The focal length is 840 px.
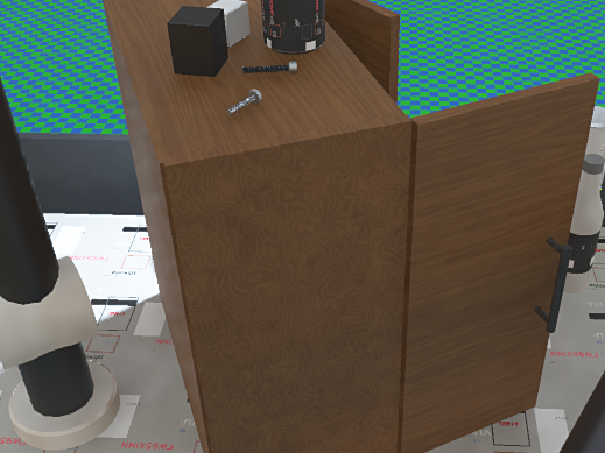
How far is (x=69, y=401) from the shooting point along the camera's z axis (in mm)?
1090

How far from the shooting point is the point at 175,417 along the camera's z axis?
1135mm

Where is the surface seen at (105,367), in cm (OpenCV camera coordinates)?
(-27.3, 19.6, 117.2)

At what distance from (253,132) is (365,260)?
18.2 cm

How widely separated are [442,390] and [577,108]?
376 millimetres

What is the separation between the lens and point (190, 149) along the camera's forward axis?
74.1 centimetres

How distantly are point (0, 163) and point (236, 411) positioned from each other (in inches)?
14.52

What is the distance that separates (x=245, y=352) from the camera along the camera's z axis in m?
0.87

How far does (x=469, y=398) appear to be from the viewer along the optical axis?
3.405 ft

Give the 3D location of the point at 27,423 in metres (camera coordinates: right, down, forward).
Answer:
(-0.355, 0.255, 1.093)

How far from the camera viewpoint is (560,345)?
121.2cm

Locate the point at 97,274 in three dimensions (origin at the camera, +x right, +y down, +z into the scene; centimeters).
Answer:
(-33.7, 7.9, 139.4)

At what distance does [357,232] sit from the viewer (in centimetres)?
82.3

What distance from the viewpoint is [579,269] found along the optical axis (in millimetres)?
1276

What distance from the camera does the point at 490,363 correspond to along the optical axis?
101.6 centimetres
